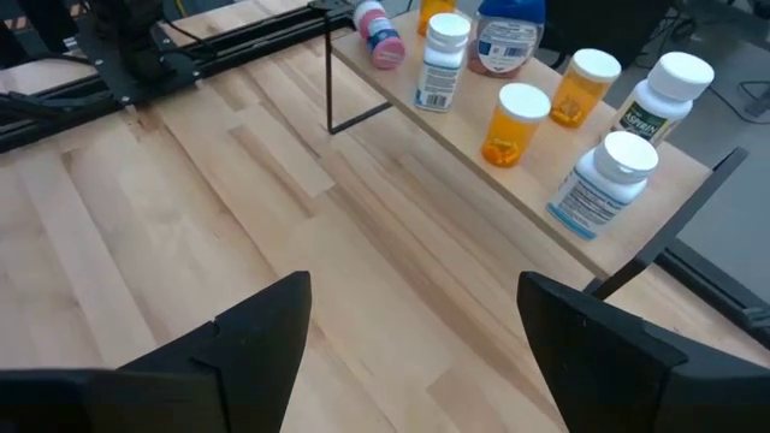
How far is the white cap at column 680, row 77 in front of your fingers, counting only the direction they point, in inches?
9.8 inches
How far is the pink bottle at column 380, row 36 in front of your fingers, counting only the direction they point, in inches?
14.5 inches
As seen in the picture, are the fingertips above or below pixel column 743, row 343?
above
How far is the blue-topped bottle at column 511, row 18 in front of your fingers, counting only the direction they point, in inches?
13.7 inches
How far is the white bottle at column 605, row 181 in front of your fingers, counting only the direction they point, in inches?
7.3 inches
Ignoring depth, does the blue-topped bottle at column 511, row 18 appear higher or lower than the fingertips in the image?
higher
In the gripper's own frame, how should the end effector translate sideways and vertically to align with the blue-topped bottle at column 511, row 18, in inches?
4.8 inches right, 4.3 inches up
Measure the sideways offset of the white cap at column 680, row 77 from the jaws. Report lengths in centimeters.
23.8 centimeters right
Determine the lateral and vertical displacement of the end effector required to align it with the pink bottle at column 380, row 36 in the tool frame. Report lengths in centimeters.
1.2 centimeters left, 9.3 centimeters up
